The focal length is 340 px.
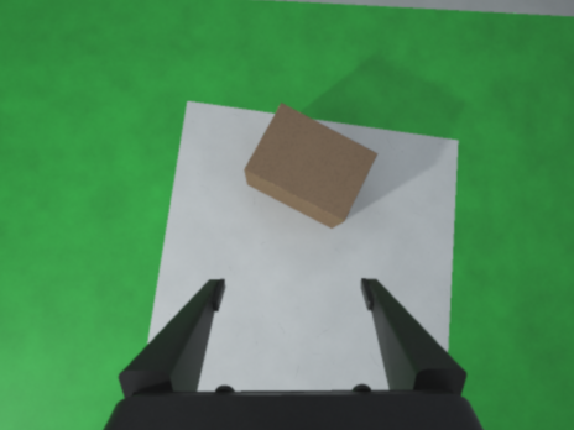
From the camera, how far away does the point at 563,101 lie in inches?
19.10

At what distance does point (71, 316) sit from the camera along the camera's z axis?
1.321 ft

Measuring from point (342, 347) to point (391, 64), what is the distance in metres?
0.385

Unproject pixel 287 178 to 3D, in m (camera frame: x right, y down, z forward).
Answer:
(0.001, -0.039, 0.368)

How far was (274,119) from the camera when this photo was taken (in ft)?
1.235

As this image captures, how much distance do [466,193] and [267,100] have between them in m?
0.294

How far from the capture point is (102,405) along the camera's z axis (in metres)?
0.391

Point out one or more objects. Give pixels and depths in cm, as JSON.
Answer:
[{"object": "box", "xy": [308, 167], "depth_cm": 37.1}]

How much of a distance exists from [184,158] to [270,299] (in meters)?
0.207

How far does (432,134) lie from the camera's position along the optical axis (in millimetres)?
465

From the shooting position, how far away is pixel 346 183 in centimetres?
37.1

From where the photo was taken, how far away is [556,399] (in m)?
0.423

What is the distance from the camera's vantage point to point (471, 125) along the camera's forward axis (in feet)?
1.544

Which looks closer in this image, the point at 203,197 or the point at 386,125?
the point at 203,197

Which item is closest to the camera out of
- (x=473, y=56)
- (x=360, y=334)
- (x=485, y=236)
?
(x=360, y=334)

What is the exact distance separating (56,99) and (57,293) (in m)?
0.240

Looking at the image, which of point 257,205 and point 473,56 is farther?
point 473,56

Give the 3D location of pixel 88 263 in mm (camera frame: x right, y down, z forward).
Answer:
(-236, 58, 412)
